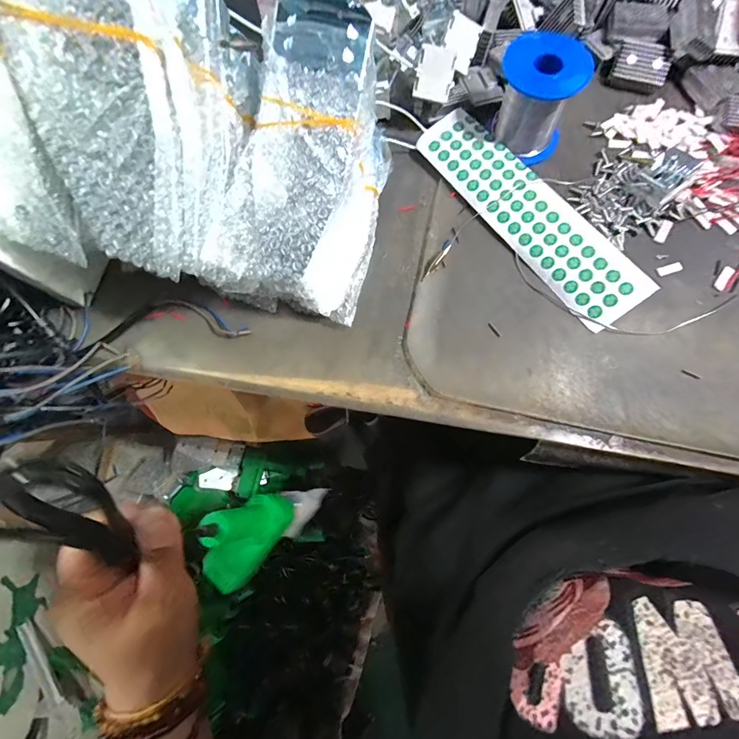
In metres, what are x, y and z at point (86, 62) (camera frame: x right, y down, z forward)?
(-0.124, -0.134, 0.158)

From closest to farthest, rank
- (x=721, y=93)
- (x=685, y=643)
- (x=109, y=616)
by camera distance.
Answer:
1. (x=685, y=643)
2. (x=109, y=616)
3. (x=721, y=93)

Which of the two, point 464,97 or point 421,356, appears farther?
point 464,97

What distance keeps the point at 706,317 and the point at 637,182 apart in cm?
12.0

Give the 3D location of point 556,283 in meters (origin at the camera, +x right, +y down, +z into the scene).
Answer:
(0.147, -0.068, 0.283)

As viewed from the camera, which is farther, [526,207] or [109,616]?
[526,207]

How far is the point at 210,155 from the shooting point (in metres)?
0.213

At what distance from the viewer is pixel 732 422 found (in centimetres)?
25.3

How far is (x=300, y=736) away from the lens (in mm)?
754

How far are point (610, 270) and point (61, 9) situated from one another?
341 millimetres

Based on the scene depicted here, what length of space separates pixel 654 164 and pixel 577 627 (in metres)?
0.329

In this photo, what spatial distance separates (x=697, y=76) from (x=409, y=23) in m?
0.269

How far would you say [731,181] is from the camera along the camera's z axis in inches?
12.13

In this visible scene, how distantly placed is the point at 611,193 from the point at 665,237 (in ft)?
0.184

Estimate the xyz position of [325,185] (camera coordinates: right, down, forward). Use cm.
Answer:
(-2.7, -11.3, 22.1)

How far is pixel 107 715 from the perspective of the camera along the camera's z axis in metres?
0.199

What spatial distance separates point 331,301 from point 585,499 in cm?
24.7

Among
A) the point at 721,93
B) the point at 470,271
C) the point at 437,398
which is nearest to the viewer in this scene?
the point at 437,398

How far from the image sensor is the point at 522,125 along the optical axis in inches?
11.79

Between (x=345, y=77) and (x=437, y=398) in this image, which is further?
(x=437, y=398)

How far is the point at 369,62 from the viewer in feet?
0.689

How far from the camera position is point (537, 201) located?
290 mm

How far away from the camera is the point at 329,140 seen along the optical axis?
8.50 inches
